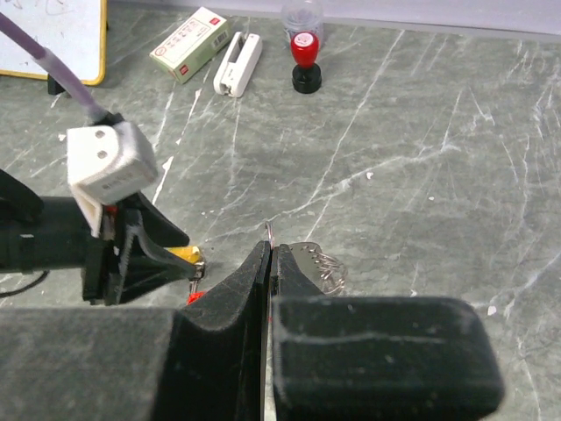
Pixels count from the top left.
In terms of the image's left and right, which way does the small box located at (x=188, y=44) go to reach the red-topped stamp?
right
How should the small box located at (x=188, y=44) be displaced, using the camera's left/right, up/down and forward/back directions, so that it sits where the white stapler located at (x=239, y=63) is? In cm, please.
right 7.7, then down 3.5, then back 1.5
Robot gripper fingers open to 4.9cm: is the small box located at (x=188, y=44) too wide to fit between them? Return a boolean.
True
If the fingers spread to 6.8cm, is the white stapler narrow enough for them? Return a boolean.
True
